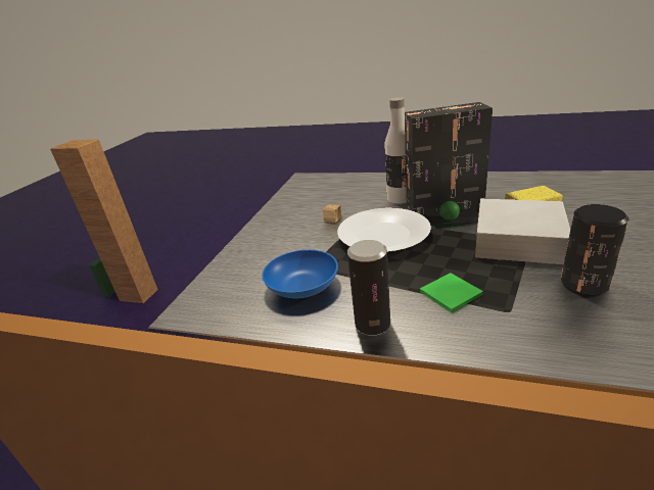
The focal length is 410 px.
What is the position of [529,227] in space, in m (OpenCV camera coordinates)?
(0.347, -0.031, 0.707)

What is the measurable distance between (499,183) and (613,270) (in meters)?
0.45

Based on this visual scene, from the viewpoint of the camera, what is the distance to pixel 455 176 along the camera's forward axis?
86.6 centimetres

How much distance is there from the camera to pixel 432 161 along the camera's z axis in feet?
2.78

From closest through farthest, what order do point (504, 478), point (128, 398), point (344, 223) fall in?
point (504, 478)
point (128, 398)
point (344, 223)

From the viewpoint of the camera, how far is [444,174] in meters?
0.86

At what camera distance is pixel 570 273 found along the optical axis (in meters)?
0.62

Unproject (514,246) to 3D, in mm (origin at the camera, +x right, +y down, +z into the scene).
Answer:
(318, 3, 701)

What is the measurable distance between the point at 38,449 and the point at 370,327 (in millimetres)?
414

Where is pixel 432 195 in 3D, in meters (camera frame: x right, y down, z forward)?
(0.226, -0.106, 0.884)

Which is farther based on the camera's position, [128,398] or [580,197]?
[580,197]

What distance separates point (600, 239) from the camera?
0.57m

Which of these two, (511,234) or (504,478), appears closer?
(504,478)

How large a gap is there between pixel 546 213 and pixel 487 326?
283mm

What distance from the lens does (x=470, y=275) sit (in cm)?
69.5

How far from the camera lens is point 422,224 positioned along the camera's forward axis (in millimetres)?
837

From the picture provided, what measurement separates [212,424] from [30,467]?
1.096 feet

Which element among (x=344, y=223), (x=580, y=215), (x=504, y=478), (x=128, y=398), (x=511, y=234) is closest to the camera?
(x=504, y=478)

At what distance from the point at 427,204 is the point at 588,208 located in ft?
1.11

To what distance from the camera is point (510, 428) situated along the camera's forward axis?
0.23m

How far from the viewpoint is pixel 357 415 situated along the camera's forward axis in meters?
0.27

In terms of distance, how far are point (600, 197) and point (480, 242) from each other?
36.7 cm
